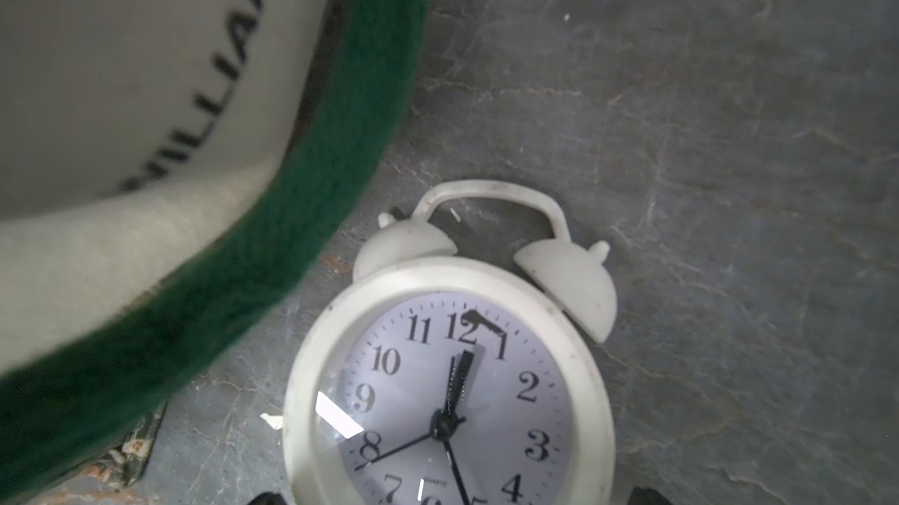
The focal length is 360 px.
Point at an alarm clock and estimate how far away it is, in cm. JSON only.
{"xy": [451, 439], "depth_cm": 9.8}
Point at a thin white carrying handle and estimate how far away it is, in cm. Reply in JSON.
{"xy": [473, 188], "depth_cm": 12.6}
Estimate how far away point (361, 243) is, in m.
0.14
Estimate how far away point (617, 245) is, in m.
0.12
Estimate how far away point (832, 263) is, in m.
0.11
